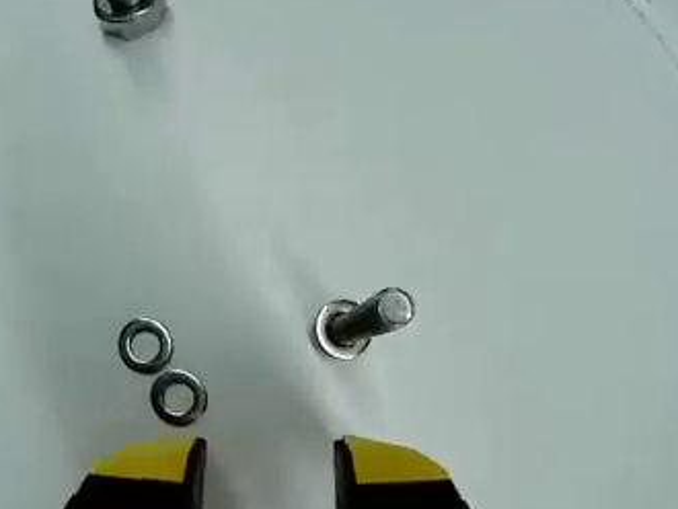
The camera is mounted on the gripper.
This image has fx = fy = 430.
1. Please tell me the depth of the washers near <161, 372> as seen from the camera. Tell me briefly.
Along the camera's viewing axis, the washers near <161, 372> is 13.6 cm out.
2. Please tell me the depth of the spot at pixel <411, 132> as seen from the camera. Tell me briefly.
Along the camera's viewing axis, the spot at pixel <411, 132> is 18.1 cm out.
3. Please tell me the depth of the spot at pixel <588, 271> as seen from the camera. Tell me briefly.
Along the camera's viewing axis, the spot at pixel <588, 271> is 18.3 cm out.
4. Please tell me the depth of the spot at pixel <611, 362> as seen from the camera. Tell me briefly.
Along the camera's viewing axis, the spot at pixel <611, 362> is 17.4 cm out.
5. Please tell me the depth of the spot at pixel <590, 427> as seen from the camera. Tell me briefly.
Along the camera's viewing axis, the spot at pixel <590, 427> is 16.3 cm out.
6. Please tell me the depth of the spot at pixel <33, 302> as seen from the camera. Tell me briefly.
Along the camera's viewing axis, the spot at pixel <33, 302> is 13.1 cm out.
7. What's the distance from my viewpoint to the spot at pixel <40, 358>? Tell me briefly.
Relative to the camera, the spot at pixel <40, 358> sits at a depth of 12.7 cm.
8. camera to the spot at pixel <99, 329> distance pls
Tell me briefly.
Measured from the camera, the spot at pixel <99, 329> is 13.5 cm away.
